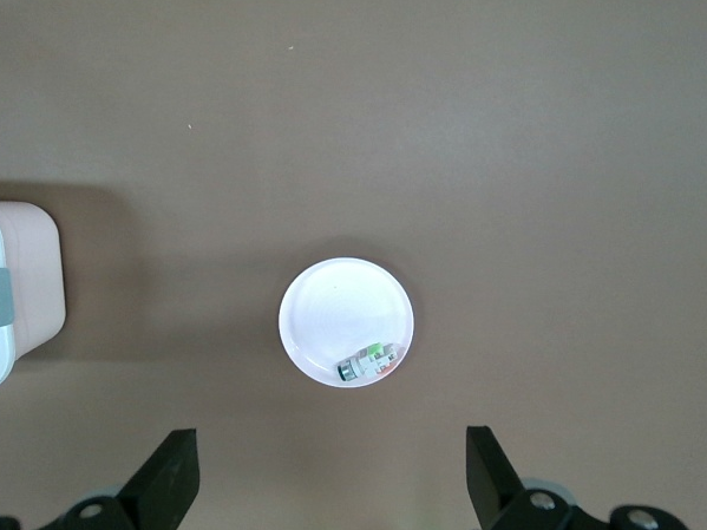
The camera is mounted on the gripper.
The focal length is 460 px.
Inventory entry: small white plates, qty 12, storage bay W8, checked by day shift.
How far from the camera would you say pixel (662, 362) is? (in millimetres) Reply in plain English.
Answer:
The distance from the camera to pixel (662, 362) is 627mm.
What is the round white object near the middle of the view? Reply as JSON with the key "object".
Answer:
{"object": "plate"}
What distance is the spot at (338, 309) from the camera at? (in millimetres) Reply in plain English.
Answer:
The camera sees the spot at (338, 309) at a depth of 636mm.
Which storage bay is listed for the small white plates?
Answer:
Bay W8
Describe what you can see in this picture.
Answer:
Between two black gripper fingers, a round white plate holding a small bottle-like item with a green patch sits on a plain grey-brown surface, with part of a pale rounded container at the left edge.
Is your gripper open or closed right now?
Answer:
It's open.
